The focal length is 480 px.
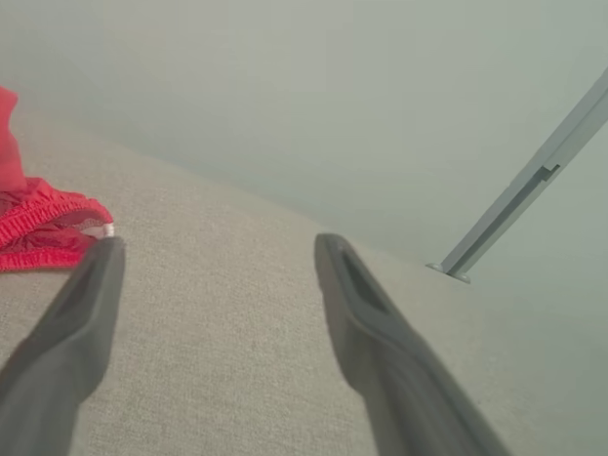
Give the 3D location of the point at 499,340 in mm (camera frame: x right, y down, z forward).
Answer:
(200, 117, 534)

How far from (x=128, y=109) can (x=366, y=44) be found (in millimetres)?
394

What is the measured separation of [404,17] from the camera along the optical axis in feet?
2.44

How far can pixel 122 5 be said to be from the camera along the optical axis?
0.67 meters

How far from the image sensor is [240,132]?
2.643ft

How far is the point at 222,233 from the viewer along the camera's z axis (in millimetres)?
420

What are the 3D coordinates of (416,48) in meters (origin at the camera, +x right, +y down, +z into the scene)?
(0.172, -0.279, 0.771)

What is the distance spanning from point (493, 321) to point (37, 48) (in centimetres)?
73.9

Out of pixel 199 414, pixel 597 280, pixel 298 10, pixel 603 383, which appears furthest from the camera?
pixel 597 280

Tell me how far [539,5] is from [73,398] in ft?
2.86

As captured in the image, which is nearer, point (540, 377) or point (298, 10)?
point (540, 377)

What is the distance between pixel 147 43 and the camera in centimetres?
70.7

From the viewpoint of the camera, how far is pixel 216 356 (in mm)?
299

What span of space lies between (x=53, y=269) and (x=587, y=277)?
1.08 m

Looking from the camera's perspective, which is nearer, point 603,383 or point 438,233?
point 603,383

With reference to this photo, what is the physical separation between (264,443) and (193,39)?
2.035ft

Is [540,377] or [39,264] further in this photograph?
[540,377]

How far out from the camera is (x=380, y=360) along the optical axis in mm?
77

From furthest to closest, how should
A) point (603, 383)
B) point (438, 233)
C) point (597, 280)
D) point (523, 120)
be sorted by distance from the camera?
point (597, 280)
point (438, 233)
point (523, 120)
point (603, 383)

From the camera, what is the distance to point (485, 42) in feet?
2.57

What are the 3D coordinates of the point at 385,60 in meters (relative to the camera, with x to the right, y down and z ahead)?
(0.127, -0.263, 0.774)

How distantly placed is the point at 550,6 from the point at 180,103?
587 millimetres

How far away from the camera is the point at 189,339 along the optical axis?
0.982ft
